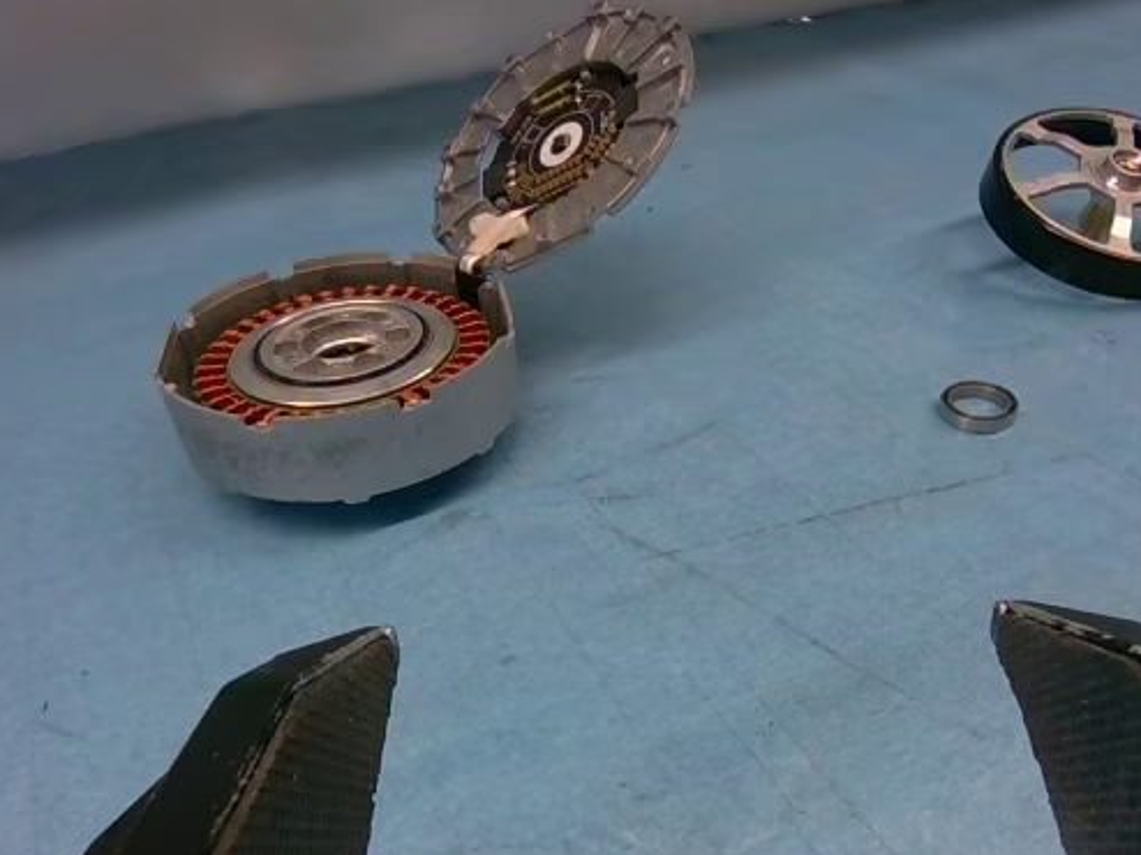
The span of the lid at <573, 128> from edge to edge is 0.097 metres.
